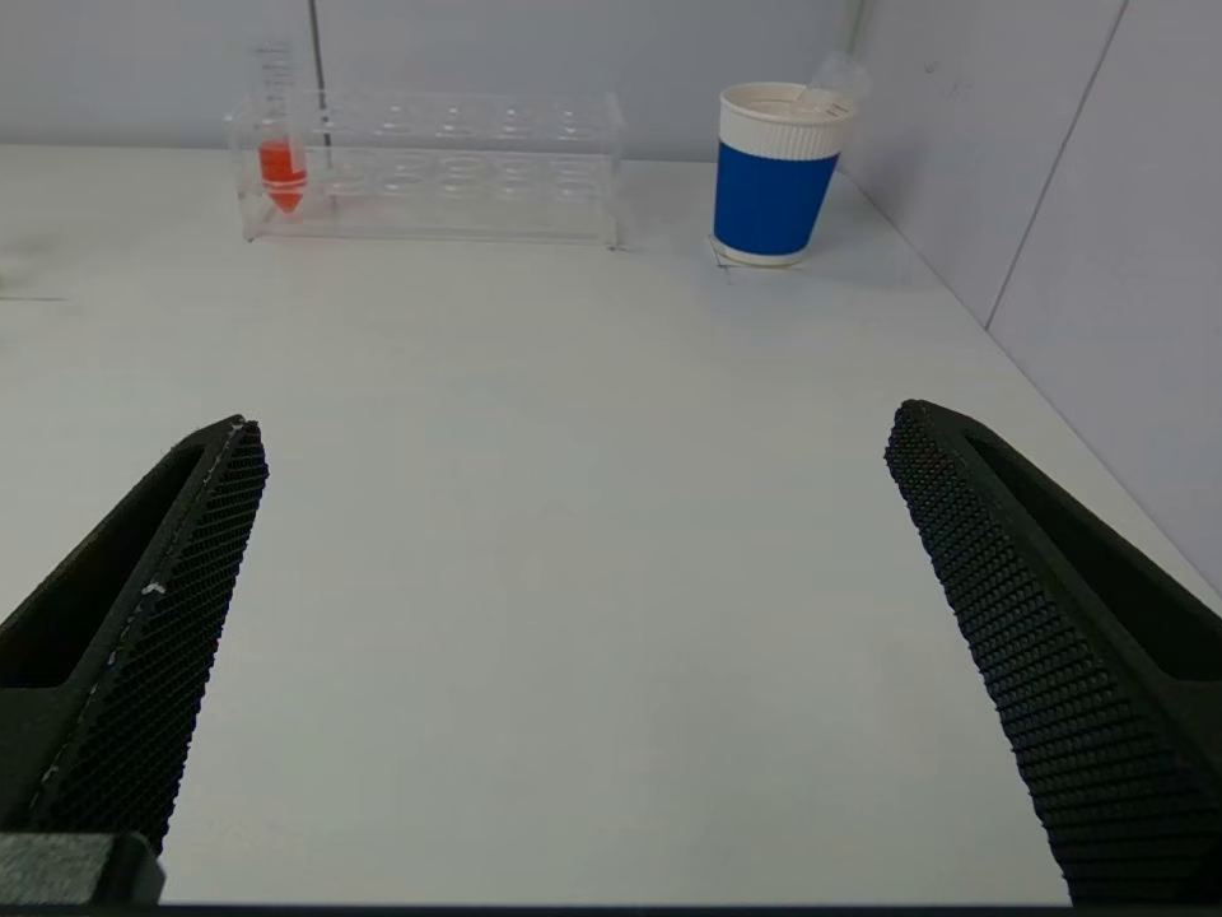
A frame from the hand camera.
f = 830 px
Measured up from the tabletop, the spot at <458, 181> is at 24 mm.
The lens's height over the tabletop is 216 mm.
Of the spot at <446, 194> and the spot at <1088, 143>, the spot at <446, 194> is lower.
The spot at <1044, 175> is 83 mm above the tabletop.
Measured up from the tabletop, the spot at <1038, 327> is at 22 mm.
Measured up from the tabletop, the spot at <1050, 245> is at 58 mm.
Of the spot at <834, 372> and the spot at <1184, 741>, the spot at <834, 372> is lower.
